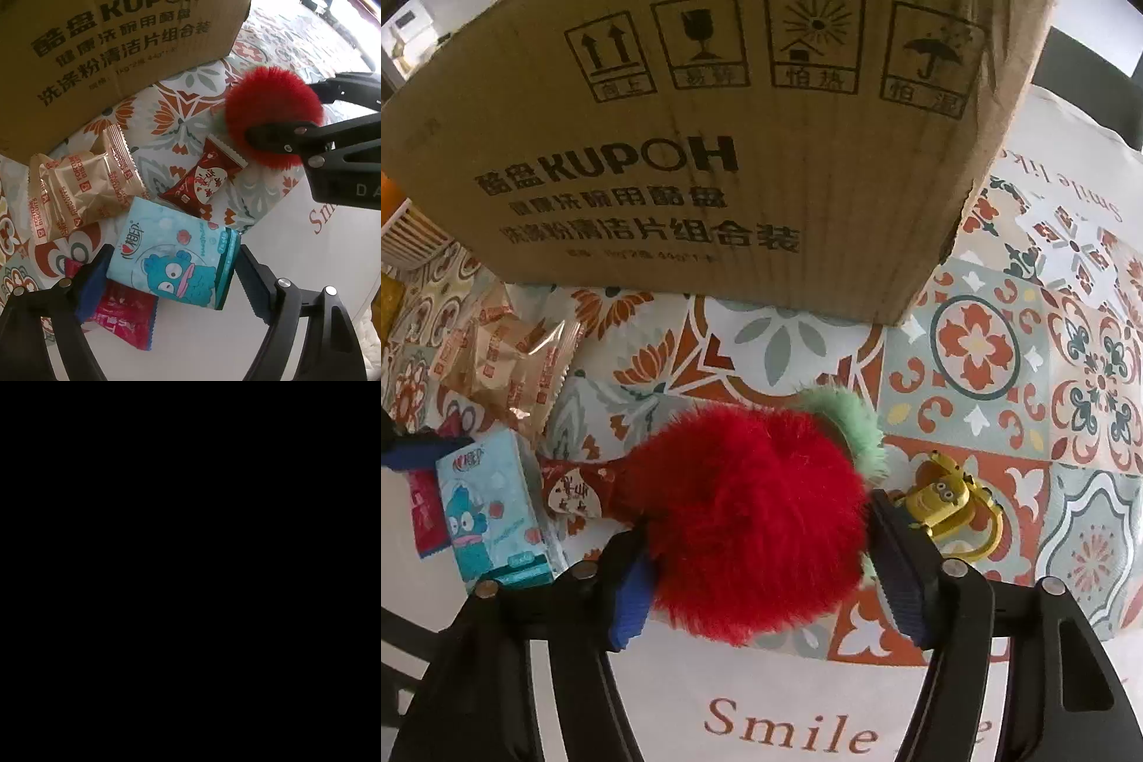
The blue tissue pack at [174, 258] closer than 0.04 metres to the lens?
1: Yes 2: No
2
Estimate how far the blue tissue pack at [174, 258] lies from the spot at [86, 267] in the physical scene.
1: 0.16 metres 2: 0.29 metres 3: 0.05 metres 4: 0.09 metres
3
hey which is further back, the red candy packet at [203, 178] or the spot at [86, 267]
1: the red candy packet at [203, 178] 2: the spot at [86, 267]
1
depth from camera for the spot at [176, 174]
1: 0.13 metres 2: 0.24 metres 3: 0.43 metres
1
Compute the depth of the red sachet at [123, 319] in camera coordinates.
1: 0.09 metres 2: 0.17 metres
1
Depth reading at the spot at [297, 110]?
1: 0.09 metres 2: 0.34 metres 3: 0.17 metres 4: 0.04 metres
1
